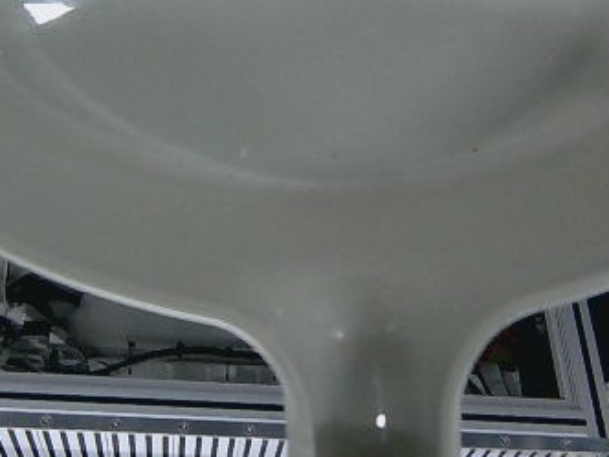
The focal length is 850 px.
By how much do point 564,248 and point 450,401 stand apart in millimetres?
41

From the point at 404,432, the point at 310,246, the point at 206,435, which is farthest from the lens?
the point at 206,435

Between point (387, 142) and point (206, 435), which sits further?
point (206, 435)

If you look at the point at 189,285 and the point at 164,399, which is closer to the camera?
the point at 189,285

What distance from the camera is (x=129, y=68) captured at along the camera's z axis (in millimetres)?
207

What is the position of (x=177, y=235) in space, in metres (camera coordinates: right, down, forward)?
(-0.027, 0.002, 0.178)

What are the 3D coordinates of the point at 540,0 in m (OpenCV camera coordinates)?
(0.058, -0.056, 0.208)

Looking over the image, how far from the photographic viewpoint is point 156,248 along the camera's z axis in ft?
0.561

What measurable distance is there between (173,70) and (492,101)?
0.259 feet

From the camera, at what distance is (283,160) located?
0.211 m

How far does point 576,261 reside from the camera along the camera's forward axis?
0.529ft

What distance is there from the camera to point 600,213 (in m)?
0.173

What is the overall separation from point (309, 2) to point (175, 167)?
5.2 cm

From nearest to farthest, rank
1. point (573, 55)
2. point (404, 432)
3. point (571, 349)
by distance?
point (404, 432), point (573, 55), point (571, 349)

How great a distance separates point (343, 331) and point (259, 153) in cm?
6.7

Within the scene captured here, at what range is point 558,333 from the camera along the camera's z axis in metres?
1.135

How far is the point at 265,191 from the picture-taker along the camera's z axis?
8.03 inches

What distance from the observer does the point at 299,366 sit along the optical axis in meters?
0.155

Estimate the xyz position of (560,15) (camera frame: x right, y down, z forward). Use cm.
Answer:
(6.3, -5.2, 20.8)

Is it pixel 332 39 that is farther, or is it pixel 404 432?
pixel 332 39

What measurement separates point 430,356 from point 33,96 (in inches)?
4.27

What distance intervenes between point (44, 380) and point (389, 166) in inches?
34.80

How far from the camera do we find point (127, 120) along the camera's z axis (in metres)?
0.206
